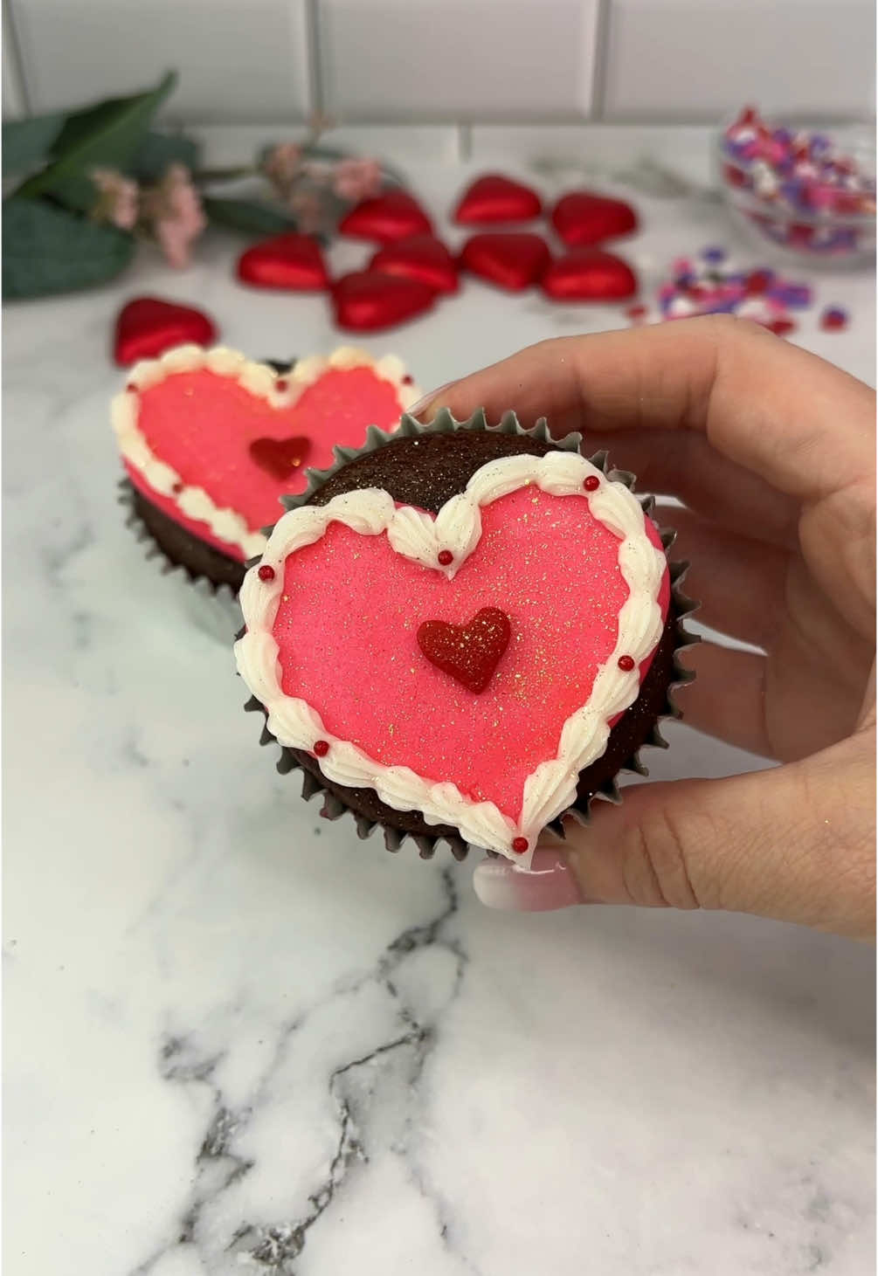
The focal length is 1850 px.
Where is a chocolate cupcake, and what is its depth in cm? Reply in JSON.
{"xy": [462, 633], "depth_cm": 29.1}
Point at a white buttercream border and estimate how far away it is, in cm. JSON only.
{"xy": [426, 551], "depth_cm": 29.4}
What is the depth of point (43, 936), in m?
0.340
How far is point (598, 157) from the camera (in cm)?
53.1
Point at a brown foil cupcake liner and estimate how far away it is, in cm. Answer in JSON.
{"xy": [672, 627], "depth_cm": 30.8}
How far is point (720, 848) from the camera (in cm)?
29.5
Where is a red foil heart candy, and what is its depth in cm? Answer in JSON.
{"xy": [158, 329], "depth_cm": 44.8}
